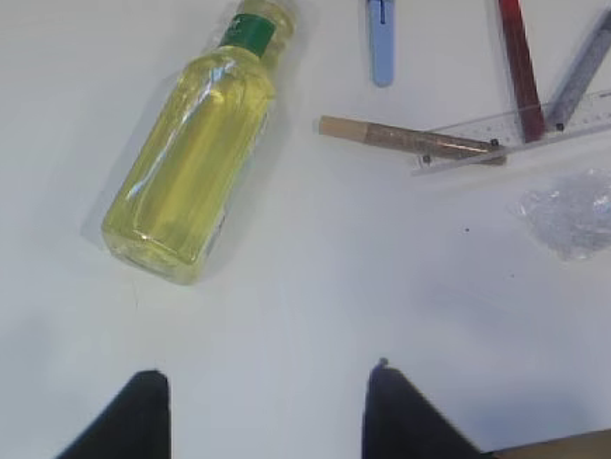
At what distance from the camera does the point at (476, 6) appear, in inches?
21.0 in.
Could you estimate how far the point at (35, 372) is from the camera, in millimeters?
396 mm.
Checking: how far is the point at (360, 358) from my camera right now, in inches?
16.8 in.
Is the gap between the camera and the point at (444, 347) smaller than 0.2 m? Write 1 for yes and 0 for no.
0
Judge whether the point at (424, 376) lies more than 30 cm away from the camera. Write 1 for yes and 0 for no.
1
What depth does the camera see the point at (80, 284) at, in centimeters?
41.7 cm.
